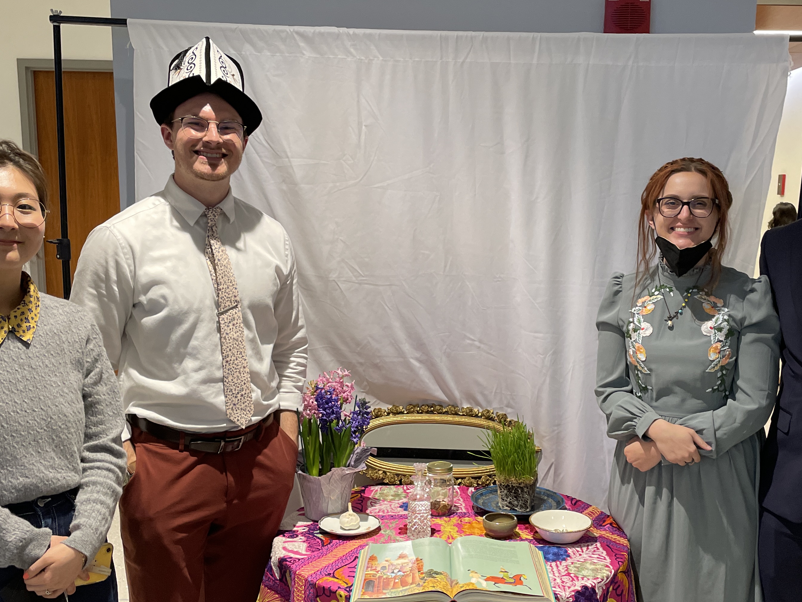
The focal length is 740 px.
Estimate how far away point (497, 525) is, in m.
1.93
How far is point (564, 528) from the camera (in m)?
1.91
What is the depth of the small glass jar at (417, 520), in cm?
196.0
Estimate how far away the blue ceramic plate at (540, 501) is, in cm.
211.7
